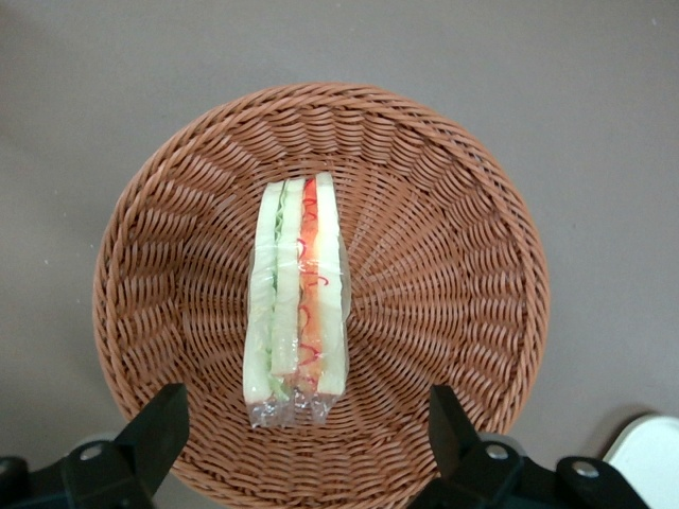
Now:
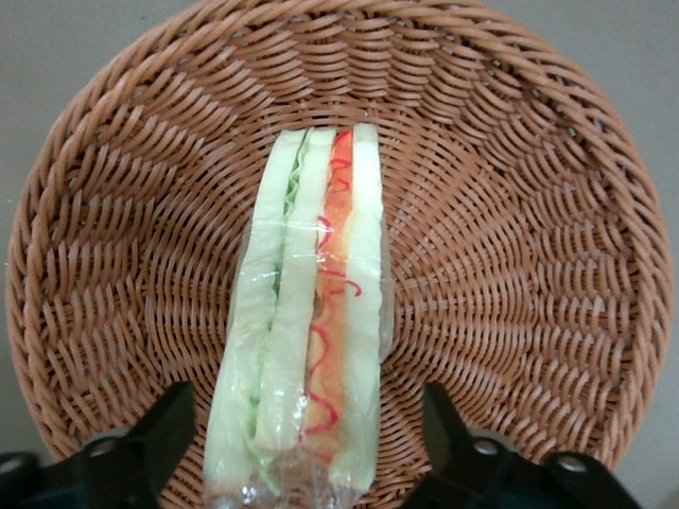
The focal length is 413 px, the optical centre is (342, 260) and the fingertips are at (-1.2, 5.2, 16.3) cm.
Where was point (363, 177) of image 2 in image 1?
[324, 210]
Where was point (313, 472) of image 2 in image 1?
[307, 387]
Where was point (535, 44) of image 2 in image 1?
[425, 112]
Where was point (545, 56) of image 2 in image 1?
[433, 118]
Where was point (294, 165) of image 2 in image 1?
[278, 207]
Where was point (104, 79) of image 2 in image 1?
[149, 166]
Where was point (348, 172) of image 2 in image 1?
[315, 207]
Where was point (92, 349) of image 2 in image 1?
[150, 352]
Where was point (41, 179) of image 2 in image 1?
[112, 235]
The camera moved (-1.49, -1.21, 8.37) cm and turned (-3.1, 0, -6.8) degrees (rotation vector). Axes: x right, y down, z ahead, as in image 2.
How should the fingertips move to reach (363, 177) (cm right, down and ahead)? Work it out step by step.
In image 1: (324, 210)
Lens distortion: small
Without the rotation = (324, 210) rotated by (3.1, 0, 6.8) degrees = (331, 185)
Shift in x = 331 − 363 = -32 px
Pixels from centre = 331 − 342 = -11 px
Depth = (focal length × move right − pixels from centre × move ahead) ÷ shift = (413 × (-1.49) − (-11) × 8.37) ÷ (-32) = (-615.37 − (-92.07)) ÷ (-32) = -523.3 ÷ (-32) = 16.4 cm
Right of the camera = (x − centre x) × depth ÷ focal length = (363 − 342) × 16.4 ÷ 413 = 0.8 cm
Down from the camera = (y − centre y) × depth ÷ focal length = (177 − 260) × 16.4 ÷ 413 = -3.3 cm
From the fingertips = (right, down, depth) − fingertips = (0.8, -3.3, 16.4) − (-1.2, 5.2, 16.3) = (2.0, -8.5, 0.1) cm
Would the fingertips close on that exact spot? no
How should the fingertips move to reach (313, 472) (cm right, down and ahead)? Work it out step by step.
In image 1: (307, 387)
Lens distortion: small
Without the rotation = (307, 387) rotated by (3.1, 0, 6.8) degrees = (294, 358)
Shift in y = 358 − 472 = -114 px
Pixels from centre = 358 − 260 = 98 px
Depth = (focal length × move down − pixels from centre × move ahead) ÷ shift = (413 × (-1.21) − 98 × 8.37) ÷ (-114) = (-499.73 − 820.26) ÷ (-114) = -1319.99 ÷ (-114) = 11.6 cm
Right of the camera = (x − centre x) × depth ÷ focal length = (313 − 342) × 11.6 ÷ 413 = -0.8 cm
Down from the camera = (y − centre y) × depth ÷ focal length = (472 − 260) × 11.6 ÷ 413 = 6.0 cm
From the fingertips = (right, down, depth) − fingertips = (-0.8, 6.0, 11.6) − (-1.2, 5.2, 16.3) = (0.4, 0.8, -4.7) cm
Would the fingertips close on that exact spot? maybe
